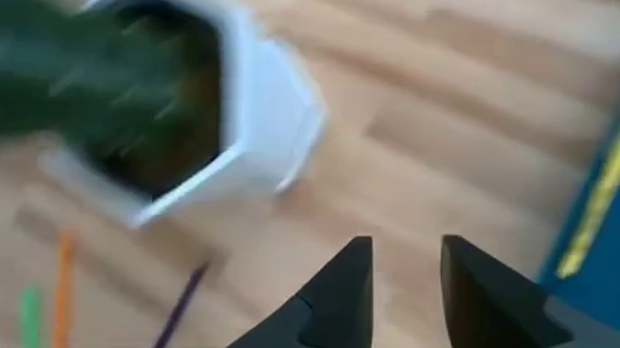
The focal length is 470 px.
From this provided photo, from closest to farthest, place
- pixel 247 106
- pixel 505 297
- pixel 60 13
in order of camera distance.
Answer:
pixel 505 297
pixel 60 13
pixel 247 106

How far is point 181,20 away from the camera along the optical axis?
0.279 m

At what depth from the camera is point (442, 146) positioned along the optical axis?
34.1 cm

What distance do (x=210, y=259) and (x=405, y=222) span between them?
0.562ft

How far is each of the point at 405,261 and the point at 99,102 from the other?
23.2 cm

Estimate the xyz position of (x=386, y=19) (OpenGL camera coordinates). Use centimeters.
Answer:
(6.1, 12.2, -36.0)

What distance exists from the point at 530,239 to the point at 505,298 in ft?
0.914

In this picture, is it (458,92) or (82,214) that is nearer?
(458,92)

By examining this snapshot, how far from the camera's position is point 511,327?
0.210 feet

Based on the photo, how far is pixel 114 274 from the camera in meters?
0.444

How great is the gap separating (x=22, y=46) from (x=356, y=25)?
24.5 cm

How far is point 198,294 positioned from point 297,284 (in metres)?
0.092

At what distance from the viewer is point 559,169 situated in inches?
12.24

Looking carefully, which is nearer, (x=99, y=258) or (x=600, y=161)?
(x=600, y=161)

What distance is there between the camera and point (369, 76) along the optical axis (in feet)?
1.192

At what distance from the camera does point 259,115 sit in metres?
0.264

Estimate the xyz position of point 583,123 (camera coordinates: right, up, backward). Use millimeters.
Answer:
(192, 36, -306)

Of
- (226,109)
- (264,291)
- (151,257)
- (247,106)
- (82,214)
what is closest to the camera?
(247,106)

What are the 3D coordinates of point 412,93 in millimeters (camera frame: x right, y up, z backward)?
(79, 62, -351)

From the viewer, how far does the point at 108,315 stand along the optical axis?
17.52 inches

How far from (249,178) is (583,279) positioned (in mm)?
238

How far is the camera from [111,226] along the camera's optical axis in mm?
447
